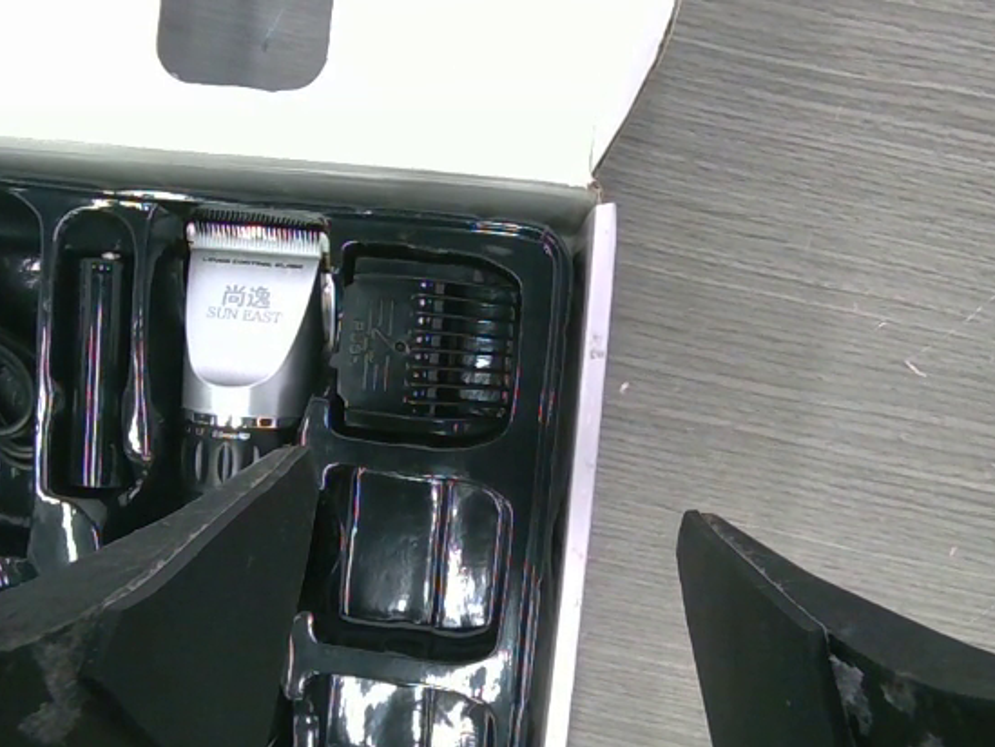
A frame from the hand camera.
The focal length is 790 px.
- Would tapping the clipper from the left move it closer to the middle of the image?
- Yes
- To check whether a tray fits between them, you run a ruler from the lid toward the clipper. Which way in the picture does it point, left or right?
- Left
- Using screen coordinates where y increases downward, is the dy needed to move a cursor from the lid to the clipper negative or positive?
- Positive
